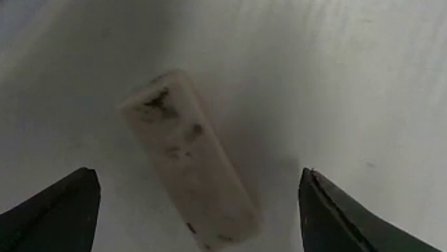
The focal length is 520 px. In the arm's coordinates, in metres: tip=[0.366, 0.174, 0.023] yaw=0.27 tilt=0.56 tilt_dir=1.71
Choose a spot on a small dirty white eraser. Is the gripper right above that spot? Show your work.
Small dirty white eraser: pixel (190, 180)
Spot straight below the gripper: (197, 181)
Offset right in the image ≈ -0.002 m
Offset up in the image ≈ 0.001 m
Image right, in the arm's axes = (cos(yaw), sin(yaw)) = (cos(0.27), sin(0.27)) = (0.964, 0.267)
Image up, in the arm's axes = (-sin(yaw), cos(yaw)) = (-0.267, 0.964)
Move = offset right × image right + offset up × image up = -0.002 × (0.964, 0.267) + 0.001 × (-0.267, 0.964) = (-0.002, 0.000) m
Target = tip + move = (0.366, 0.174) + (-0.002, 0.000) = (0.364, 0.174) m
Distance to move = √((-0.002)² + 0.000²) = 0.002 m
Lined up (within 0.02 m)? 0.002 < 0.02, so yes
